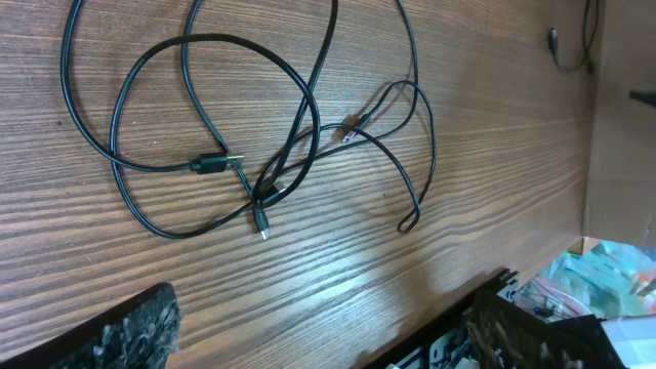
How deep is the small plug at pixel column 212, row 163 relative to the fingertips, in the gripper's pointing direction?
A. 0.13 m B. 0.07 m
-> A
Side of the small plug at pixel column 212, row 163 with respect to the end effector: left or right?
A. left B. right
-> A
